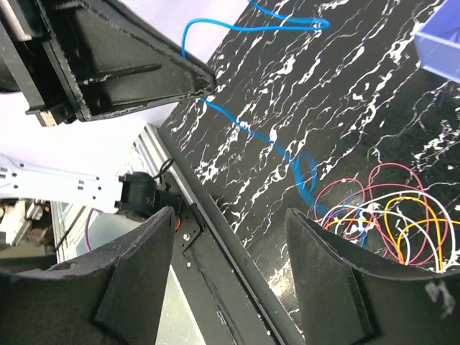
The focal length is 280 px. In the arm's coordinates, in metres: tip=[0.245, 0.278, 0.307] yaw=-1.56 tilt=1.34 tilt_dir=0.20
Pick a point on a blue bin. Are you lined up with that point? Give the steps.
Blue bin: at (438, 39)
Spot straight below the gripper: (372, 260)
Error right in the image ~ 0.131 m
Error up in the image ~ 0.219 m
Image right, in the arm's axes = (cos(yaw), sin(yaw)) = (cos(-1.56), sin(-1.56)) = (0.011, -1.000)
Image up, in the arm's axes = (-sin(yaw), cos(yaw)) = (1.000, 0.011)
Move = error right * image right + error up * image up = 0.131 * (0.011, -1.000) + 0.219 * (1.000, 0.011) = (0.220, -0.129) m
Target = tip + move = (0.245, 0.278) + (0.220, -0.129) = (0.465, 0.149) m
Length of the move = sqrt(0.220**2 + (-0.129)**2) = 0.255 m
Lined up (within 0.02 m)? 0.255 >= 0.02, so no
